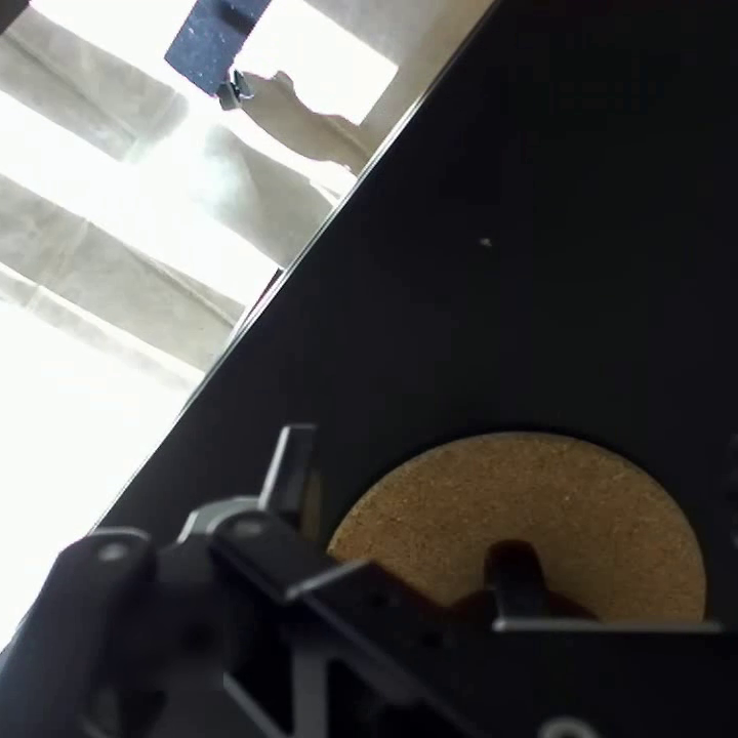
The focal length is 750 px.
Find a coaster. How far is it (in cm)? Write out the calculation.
Position in the image: (563, 493)
Endpoints: (338, 525), (692, 527)
Apparent size = √((692 − 338)² + (527 − 525)²) = 354 px
Real size ≈ 15.8 cm
Distance = focal length × real size ÷ apparent size = 750 × 15.8 ÷ 354 = 33.5 cm
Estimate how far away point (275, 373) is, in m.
0.32
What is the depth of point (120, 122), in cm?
100.4
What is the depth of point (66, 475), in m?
1.19
